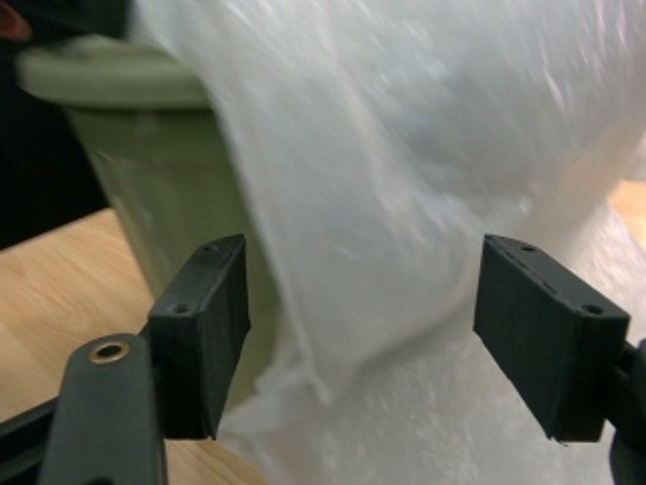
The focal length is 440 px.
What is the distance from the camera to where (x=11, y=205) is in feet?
3.215

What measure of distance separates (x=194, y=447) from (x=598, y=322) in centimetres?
22.6

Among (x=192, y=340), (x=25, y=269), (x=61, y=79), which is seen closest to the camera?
(x=192, y=340)

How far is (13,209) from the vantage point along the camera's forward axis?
3.236 feet

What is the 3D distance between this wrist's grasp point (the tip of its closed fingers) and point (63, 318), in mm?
327

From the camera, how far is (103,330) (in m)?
0.333

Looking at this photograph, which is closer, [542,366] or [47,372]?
[542,366]

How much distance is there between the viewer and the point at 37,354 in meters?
0.316

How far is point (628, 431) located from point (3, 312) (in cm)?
43.0

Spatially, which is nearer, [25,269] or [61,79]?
[61,79]

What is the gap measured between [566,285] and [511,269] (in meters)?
0.013

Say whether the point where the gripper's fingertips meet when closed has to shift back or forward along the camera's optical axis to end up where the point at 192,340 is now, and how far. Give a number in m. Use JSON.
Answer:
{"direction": "back", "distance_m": 0.041}

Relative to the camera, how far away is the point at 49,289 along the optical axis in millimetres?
387

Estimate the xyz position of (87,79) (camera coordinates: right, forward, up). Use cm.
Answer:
(-6.7, 12.4, 4.6)

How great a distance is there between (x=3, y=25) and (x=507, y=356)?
23.9 cm

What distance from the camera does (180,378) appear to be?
0.072 meters

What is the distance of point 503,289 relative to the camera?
0.337 ft

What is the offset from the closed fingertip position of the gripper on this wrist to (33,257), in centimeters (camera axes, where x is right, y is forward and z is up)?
(-30.0, 32.7, -0.9)

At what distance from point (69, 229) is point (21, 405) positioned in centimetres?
26.3

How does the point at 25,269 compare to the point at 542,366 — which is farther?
the point at 25,269

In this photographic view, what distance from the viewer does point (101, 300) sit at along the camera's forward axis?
1.211 feet

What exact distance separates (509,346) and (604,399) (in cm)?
2.3

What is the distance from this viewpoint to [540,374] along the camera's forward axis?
86 mm

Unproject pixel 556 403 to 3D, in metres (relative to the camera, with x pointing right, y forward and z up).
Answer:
(0.043, 0.080, -0.030)

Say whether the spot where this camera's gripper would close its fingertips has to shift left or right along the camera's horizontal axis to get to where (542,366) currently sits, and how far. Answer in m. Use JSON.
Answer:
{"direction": "right", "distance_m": 0.034}

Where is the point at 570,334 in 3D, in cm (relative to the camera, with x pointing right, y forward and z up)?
(4.3, 7.6, -1.6)

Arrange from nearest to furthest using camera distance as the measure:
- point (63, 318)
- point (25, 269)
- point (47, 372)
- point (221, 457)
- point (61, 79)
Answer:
1. point (61, 79)
2. point (221, 457)
3. point (47, 372)
4. point (63, 318)
5. point (25, 269)
